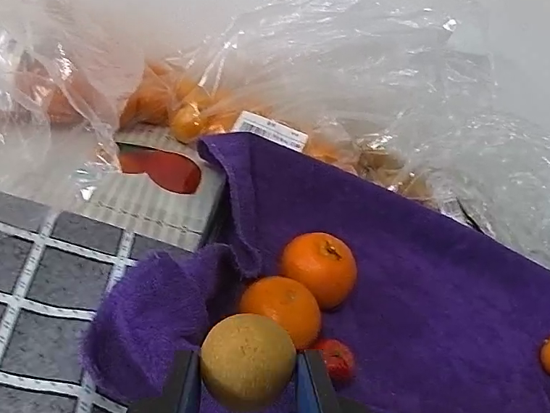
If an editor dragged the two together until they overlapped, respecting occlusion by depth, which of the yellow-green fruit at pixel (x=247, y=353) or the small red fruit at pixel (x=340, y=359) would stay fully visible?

the yellow-green fruit

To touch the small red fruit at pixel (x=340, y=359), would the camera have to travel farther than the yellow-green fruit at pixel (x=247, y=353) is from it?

yes

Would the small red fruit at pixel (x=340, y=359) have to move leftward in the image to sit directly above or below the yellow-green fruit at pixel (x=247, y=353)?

yes

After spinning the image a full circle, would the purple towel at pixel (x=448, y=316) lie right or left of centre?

right

